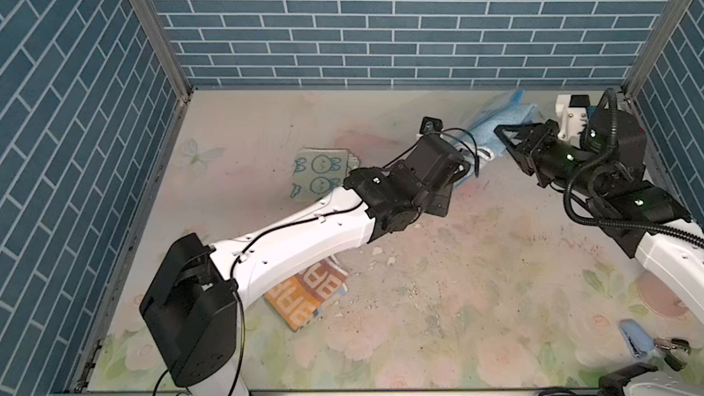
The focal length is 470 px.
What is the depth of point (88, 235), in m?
0.88
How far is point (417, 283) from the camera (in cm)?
90.3
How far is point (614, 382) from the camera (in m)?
0.66
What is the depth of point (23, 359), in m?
0.73
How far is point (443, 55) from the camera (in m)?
1.19
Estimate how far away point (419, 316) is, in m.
0.86
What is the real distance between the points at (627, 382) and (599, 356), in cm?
19.0
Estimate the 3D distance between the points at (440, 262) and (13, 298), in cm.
70.0
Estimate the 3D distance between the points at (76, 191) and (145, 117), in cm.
28.7
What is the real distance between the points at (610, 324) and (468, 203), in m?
0.34
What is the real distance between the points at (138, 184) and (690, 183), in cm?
124.1
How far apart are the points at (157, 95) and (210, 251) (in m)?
0.83
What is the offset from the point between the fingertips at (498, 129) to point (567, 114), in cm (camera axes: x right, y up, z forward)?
9.4, 2.3, -5.1
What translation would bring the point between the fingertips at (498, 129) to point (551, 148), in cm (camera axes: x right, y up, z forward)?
5.5, -2.7, -9.5
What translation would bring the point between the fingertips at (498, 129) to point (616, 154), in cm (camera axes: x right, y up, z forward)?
9.7, -2.9, -19.9
